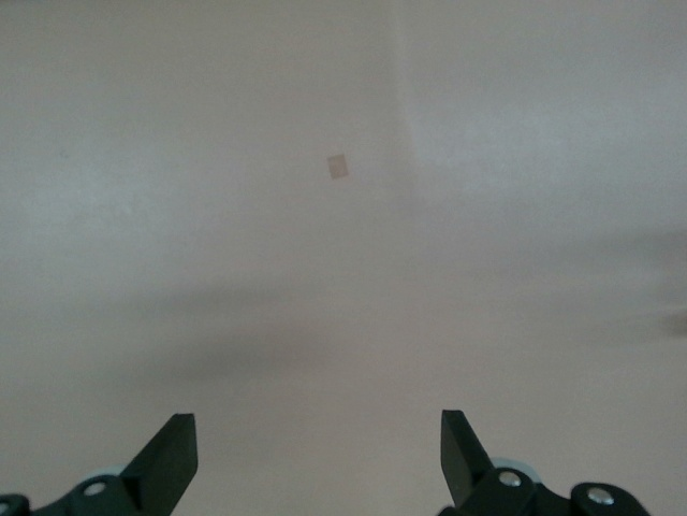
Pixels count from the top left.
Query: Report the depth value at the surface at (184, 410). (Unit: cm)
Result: approx. 59.4 cm
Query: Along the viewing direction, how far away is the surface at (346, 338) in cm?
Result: approx. 57.7 cm
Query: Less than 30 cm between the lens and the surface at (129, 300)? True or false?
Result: false
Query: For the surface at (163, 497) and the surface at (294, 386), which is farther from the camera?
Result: the surface at (294, 386)
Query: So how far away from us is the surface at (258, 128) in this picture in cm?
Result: approx. 54.4 cm
